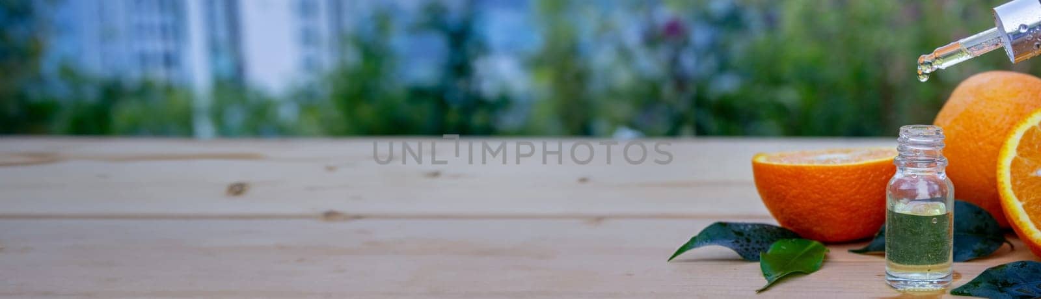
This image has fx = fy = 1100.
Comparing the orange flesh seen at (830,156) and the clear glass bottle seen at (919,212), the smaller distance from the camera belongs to the clear glass bottle.
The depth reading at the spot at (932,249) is 0.454m.
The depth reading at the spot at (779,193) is 0.525m.
